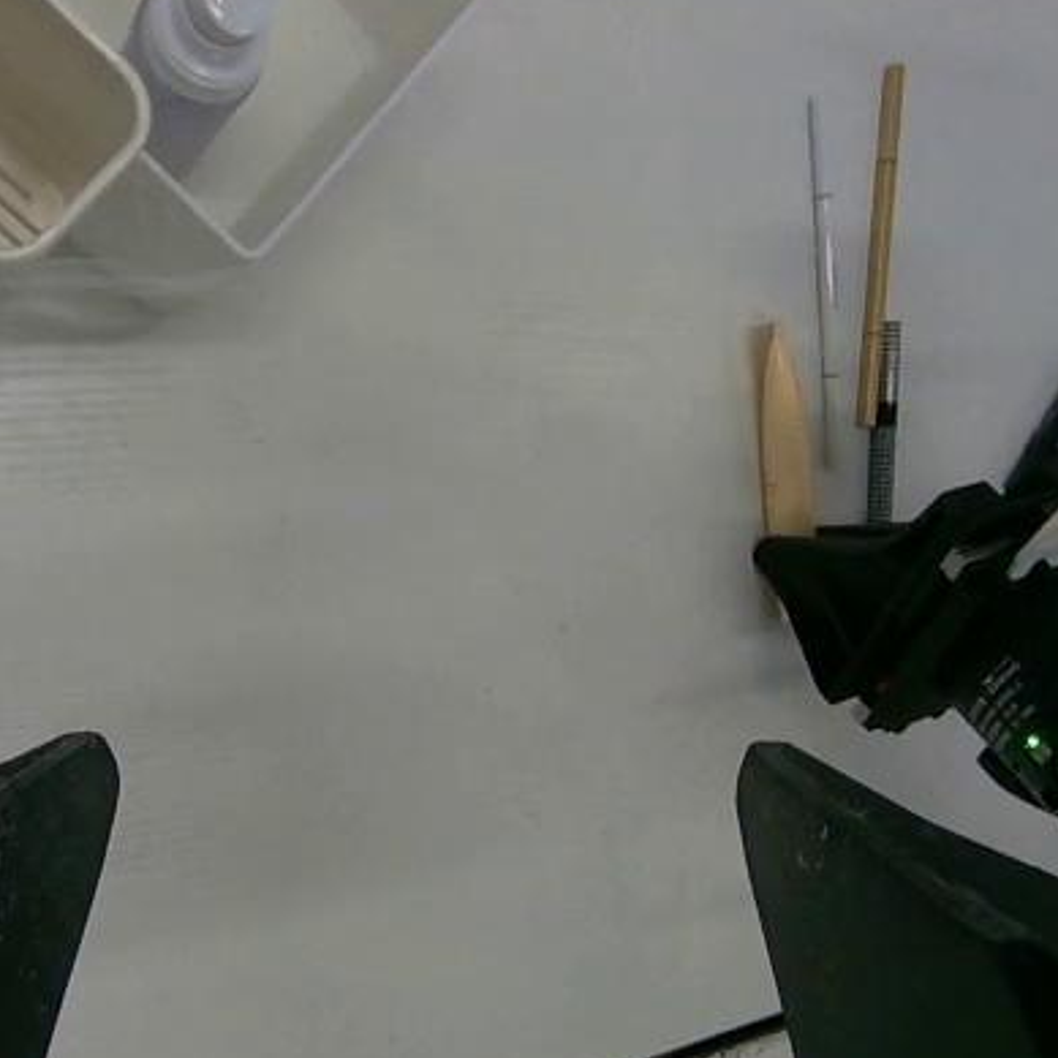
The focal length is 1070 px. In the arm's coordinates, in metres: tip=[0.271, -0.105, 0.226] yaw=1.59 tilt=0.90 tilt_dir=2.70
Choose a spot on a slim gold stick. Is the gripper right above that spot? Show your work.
Slim gold stick: at (896, 72)
Going straight down, the gripper lands at: (119, 625)
Offset right in the image ≈ 0.321 m
Offset up in the image ≈ 0.223 m
Image right, in the arm's axes = (cos(yaw), sin(yaw)) = (cos(1.59), sin(1.59)) = (-0.019, 1.000)
Image up, in the arm's axes = (-sin(yaw), cos(yaw)) = (-1.000, -0.019)
Move = offset right × image right + offset up × image up = 0.321 × (-0.019, 1.000) + 0.223 × (-1.000, -0.019) = (-0.229, 0.317) m
New position = tip + move = (0.271, -0.105) + (-0.229, 0.317) = (0.042, 0.212) m
Length of the move = √((-0.229)² + 0.317²) = 0.391 m
Lined up (within 0.02 m)? 0.391 ≥ 0.02, so no
